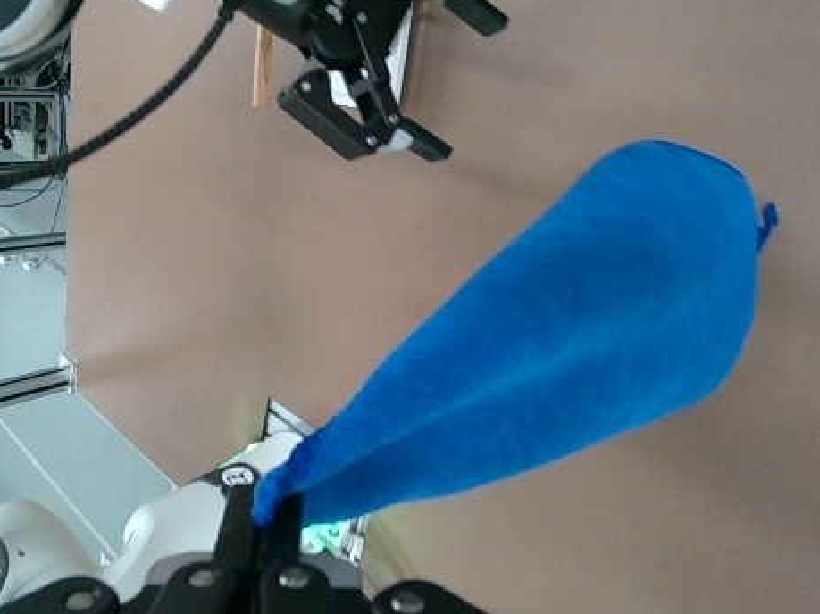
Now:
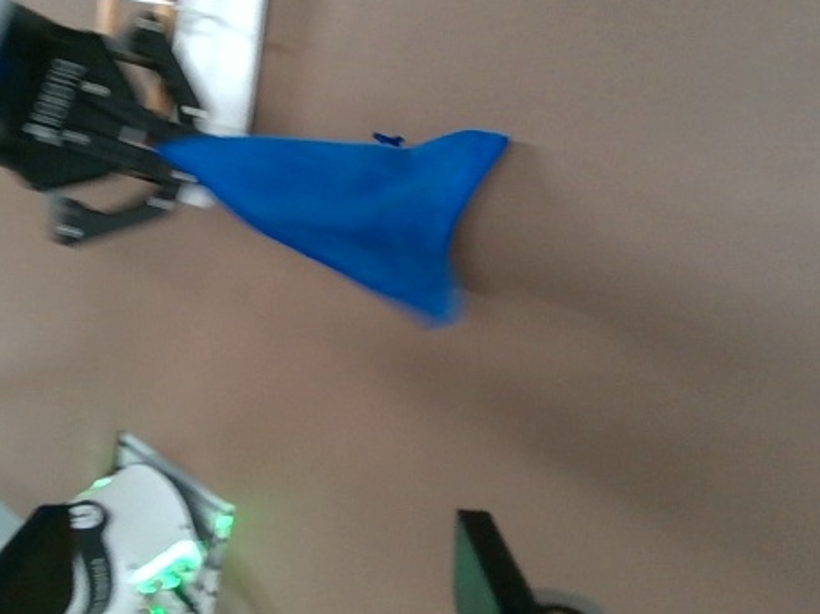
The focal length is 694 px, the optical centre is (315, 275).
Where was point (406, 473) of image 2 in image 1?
hidden
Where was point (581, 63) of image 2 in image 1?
[775, 9]
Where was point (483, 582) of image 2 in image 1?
on the gripper
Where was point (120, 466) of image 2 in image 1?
[269, 433]
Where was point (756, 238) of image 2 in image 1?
out of view
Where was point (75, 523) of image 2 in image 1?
[230, 482]
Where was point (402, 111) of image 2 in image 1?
[565, 73]
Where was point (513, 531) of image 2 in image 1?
[684, 511]
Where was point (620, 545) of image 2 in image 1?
[812, 533]
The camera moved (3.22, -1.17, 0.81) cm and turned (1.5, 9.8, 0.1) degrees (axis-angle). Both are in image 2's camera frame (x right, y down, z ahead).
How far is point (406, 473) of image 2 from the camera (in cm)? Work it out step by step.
Same point in image 1: hidden, so can't triangulate
Depth: about 65.3 cm
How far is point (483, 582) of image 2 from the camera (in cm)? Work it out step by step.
Same point in image 1: it moves with the camera, so can't triangulate
Depth: about 12.2 cm
